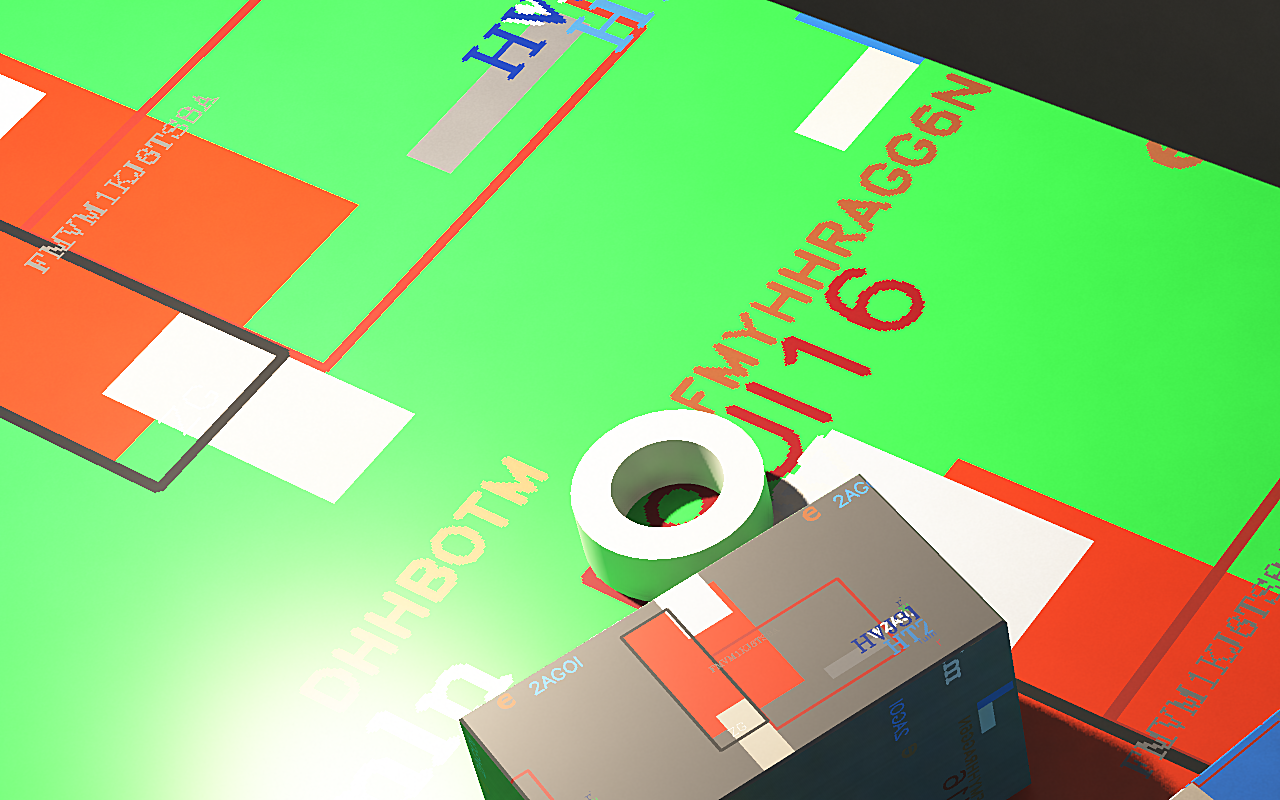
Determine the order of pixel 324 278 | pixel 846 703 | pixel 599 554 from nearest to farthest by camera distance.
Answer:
1. pixel 846 703
2. pixel 599 554
3. pixel 324 278

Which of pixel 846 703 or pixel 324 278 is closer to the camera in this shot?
pixel 846 703

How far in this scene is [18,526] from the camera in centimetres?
115.8

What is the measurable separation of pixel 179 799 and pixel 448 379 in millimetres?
160

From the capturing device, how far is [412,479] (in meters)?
1.15

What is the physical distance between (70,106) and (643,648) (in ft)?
1.21

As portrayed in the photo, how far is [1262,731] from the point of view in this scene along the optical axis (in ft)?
3.09

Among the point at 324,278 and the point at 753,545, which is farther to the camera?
the point at 324,278

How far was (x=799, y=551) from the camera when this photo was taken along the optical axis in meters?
1.01

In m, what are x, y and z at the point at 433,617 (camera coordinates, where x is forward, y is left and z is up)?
(1.109, 0.058, -0.061)

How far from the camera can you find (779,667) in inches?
38.91

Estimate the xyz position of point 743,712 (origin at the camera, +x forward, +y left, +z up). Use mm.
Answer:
(981, -26, -77)

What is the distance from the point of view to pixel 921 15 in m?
1.77

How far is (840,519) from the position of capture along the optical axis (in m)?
1.02

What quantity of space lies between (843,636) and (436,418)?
20.8cm

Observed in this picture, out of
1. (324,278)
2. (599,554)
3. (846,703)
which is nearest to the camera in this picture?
(846,703)

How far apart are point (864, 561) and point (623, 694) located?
71mm

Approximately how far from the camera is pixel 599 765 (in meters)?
0.98

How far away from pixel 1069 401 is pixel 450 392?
0.18m

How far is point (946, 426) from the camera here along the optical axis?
112.5cm

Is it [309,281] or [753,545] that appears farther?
[309,281]

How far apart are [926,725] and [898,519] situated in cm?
5.5

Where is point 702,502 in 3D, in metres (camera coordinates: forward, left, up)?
(1.121, -0.018, -0.029)
